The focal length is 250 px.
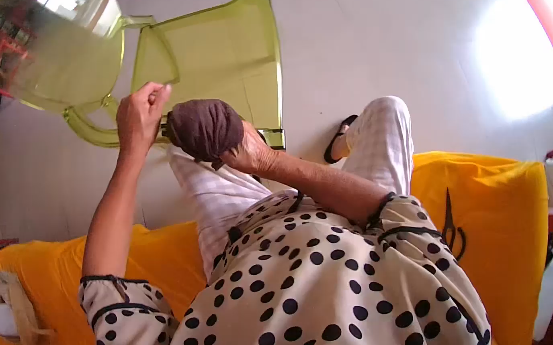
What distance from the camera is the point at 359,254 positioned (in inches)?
9.64

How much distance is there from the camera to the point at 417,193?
0.493m

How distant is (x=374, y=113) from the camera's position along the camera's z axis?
1.769 feet

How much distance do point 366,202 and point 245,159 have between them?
190 millimetres

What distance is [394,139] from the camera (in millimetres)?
503

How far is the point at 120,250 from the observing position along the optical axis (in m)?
0.292

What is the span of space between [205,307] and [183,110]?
268mm

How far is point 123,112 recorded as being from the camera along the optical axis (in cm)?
31.5

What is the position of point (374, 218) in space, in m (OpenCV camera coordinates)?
(0.141, 0.067, 0.329)

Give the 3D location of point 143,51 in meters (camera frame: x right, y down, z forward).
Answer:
(-0.408, -0.377, 0.620)

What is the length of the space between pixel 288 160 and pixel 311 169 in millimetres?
39

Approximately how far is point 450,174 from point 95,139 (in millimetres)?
770

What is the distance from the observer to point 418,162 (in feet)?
1.762

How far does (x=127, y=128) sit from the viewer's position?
0.313 metres

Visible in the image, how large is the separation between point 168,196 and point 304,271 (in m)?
1.069

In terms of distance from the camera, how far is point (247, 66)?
1.088 m

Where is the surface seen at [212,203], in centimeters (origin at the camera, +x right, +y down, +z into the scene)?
(-13.8, 6.8, 52.4)
